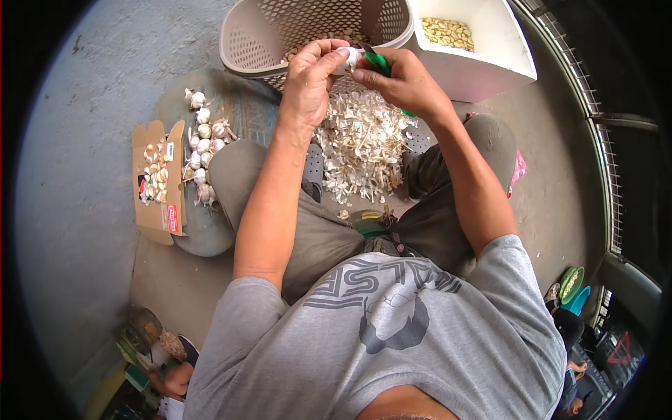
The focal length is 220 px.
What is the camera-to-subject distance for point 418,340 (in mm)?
200

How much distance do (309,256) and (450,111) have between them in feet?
1.06

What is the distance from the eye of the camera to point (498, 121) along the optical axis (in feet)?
0.93

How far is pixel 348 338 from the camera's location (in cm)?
21.5

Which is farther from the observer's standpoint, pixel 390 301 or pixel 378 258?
pixel 378 258

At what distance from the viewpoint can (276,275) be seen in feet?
1.06

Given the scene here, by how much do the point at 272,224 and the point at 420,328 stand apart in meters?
0.24

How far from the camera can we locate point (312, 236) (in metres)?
0.39

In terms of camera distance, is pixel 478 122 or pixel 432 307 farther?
pixel 478 122

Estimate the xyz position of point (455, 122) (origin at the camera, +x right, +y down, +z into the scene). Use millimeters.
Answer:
(141, -124, 225)

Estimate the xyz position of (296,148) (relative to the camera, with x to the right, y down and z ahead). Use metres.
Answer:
(-0.063, -0.094, 0.268)

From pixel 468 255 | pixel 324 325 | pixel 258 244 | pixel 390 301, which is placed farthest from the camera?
pixel 468 255

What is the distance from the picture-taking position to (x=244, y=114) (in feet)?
1.58

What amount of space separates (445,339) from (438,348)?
1.7 centimetres

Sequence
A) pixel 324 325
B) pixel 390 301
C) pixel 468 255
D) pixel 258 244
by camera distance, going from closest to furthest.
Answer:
pixel 324 325 < pixel 390 301 < pixel 258 244 < pixel 468 255

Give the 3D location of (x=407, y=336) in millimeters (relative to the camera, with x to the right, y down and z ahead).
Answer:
(72, 132, 210)

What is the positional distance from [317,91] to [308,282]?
0.33m

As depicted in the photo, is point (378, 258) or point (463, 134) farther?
point (378, 258)

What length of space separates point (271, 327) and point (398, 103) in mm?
323

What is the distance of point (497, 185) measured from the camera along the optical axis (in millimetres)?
255

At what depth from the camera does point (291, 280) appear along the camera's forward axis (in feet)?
1.26

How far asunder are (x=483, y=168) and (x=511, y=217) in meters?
0.09

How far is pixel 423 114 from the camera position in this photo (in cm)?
23.5
